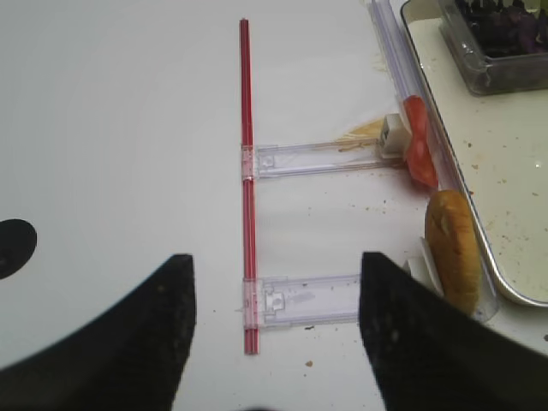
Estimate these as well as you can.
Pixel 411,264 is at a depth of 0.295 meters.
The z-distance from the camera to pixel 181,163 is 0.416 meters.
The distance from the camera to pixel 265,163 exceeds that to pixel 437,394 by 0.339 meters.
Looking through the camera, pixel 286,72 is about 0.476 meters away.
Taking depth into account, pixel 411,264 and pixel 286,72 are 0.270 meters apart.
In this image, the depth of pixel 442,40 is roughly 0.482 meters.
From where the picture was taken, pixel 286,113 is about 0.442 meters away.
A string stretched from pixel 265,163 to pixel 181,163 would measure 0.084 meters.
